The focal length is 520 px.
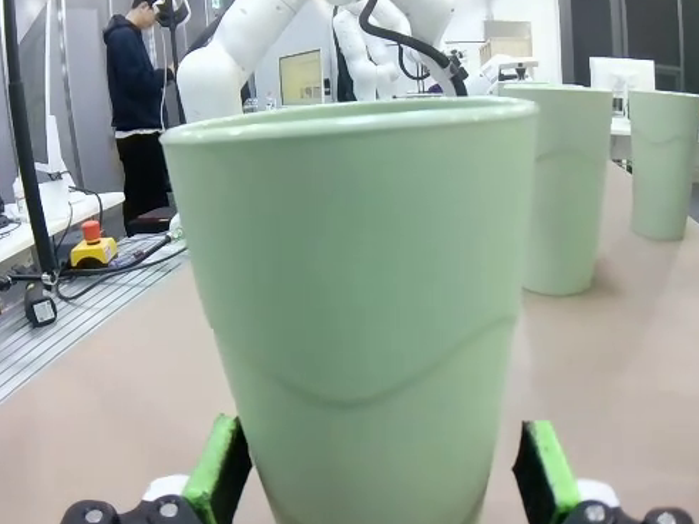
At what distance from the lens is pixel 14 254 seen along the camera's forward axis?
2.799ft

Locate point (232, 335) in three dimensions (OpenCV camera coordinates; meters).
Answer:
(-0.025, 0.016, 0.108)

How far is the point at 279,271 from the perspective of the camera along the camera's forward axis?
0.303ft

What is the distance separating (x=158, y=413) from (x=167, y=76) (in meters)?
2.78

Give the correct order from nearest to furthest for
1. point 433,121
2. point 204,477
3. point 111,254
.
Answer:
point 433,121 → point 204,477 → point 111,254

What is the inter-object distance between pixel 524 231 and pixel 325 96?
3.40m

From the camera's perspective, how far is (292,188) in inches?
3.31

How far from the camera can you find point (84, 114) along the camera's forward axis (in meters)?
3.60

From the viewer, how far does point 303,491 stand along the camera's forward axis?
120mm

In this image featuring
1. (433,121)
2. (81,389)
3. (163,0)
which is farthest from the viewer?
(163,0)

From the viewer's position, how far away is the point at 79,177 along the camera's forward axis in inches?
140.66

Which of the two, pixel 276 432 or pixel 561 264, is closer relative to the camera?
pixel 276 432

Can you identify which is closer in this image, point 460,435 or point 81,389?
point 460,435

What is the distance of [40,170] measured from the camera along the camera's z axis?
1.00 meters

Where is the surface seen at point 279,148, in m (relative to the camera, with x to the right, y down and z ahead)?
(-0.011, -0.018, 0.079)

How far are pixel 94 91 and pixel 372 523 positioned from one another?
4415mm

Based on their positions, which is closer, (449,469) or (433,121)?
(433,121)

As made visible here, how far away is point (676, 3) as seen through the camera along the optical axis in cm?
415.9

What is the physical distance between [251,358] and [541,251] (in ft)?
1.05

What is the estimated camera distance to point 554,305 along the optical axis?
0.37 meters

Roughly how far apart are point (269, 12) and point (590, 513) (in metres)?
0.93

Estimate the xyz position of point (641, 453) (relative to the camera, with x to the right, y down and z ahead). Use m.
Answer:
(0.143, 0.092, 0.209)

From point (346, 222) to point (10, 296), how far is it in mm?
1041
